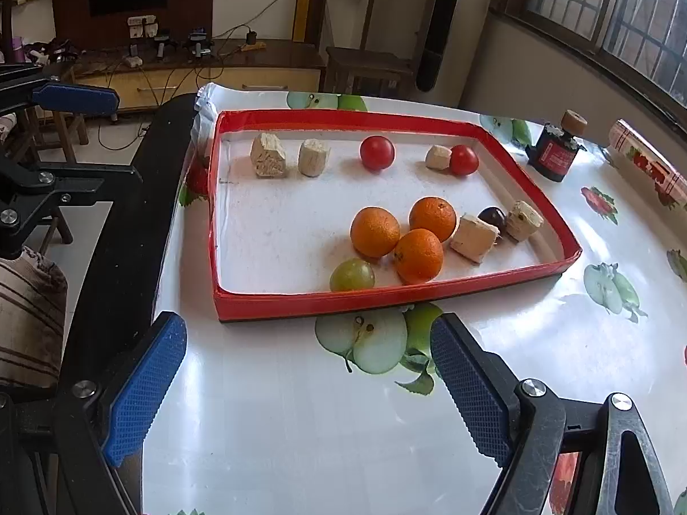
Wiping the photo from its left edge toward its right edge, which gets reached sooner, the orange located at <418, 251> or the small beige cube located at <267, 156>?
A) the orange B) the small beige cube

B

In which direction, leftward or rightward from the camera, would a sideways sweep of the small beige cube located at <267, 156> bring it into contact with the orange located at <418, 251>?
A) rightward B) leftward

A

